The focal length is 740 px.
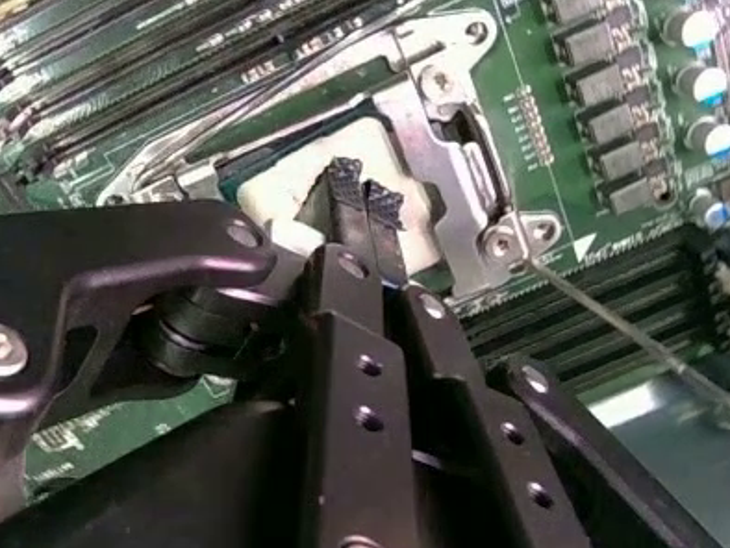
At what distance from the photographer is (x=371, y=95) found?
16.1 centimetres

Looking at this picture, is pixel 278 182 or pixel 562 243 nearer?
pixel 278 182

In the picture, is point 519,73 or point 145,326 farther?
point 519,73

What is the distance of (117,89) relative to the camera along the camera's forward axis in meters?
0.160

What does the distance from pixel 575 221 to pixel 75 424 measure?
149mm

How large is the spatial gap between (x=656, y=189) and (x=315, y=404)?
145mm

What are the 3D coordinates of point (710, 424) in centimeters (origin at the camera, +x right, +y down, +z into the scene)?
(9.4, 4.1, 21.1)

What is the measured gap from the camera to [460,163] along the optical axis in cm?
16.9

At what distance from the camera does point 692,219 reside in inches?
7.97

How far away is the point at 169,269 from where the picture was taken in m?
0.095

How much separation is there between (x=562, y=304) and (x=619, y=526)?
111 mm

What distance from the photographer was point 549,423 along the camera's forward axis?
112 mm

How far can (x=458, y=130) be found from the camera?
0.180 metres

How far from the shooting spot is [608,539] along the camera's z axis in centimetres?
10.2

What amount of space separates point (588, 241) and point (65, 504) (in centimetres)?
16.5

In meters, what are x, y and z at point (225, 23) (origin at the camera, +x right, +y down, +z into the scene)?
(-0.030, -0.055, 0.157)

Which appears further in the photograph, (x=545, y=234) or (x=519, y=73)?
(x=545, y=234)
